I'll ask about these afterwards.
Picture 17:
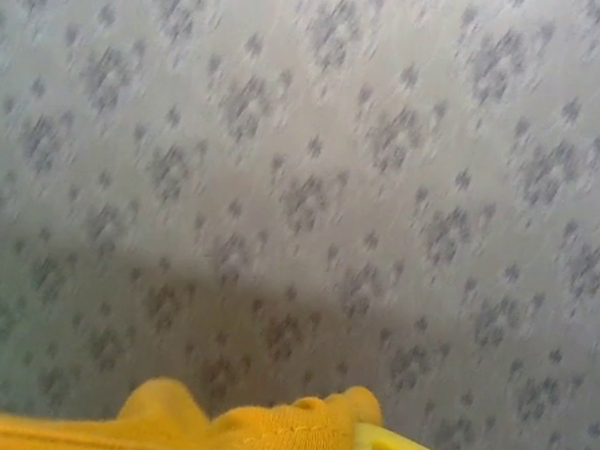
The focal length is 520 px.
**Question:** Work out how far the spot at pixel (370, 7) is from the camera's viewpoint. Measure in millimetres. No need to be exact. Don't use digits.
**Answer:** Three hundred sixty-seven millimetres

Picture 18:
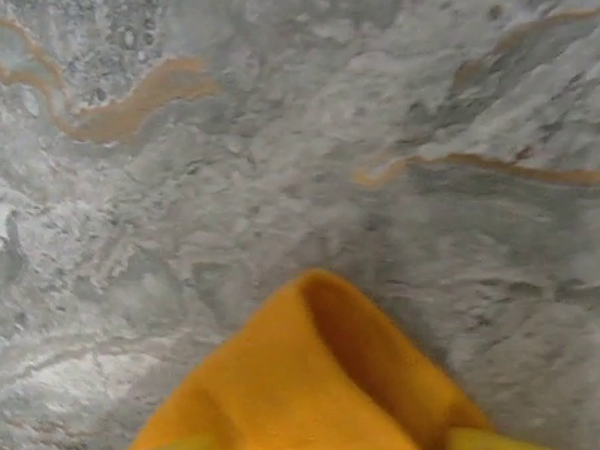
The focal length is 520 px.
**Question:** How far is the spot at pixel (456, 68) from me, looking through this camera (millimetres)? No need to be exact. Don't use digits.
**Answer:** Seventy-six millimetres

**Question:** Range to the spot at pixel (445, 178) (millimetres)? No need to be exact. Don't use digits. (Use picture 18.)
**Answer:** Eighty millimetres

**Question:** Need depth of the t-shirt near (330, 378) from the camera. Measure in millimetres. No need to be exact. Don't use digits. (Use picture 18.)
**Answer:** Eighty-three millimetres

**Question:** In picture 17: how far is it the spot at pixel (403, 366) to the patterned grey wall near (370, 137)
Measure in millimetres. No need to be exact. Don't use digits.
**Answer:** Two hundred five millimetres

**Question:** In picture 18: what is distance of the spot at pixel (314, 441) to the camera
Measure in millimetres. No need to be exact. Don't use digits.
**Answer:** Eighty-three millimetres

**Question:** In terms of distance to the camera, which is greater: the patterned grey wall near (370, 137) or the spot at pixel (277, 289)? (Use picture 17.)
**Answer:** The spot at pixel (277, 289)

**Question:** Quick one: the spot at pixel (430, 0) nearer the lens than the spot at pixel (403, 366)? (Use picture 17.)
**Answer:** Yes

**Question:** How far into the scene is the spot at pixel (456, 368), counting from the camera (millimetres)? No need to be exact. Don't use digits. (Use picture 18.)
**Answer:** Eighty-six millimetres

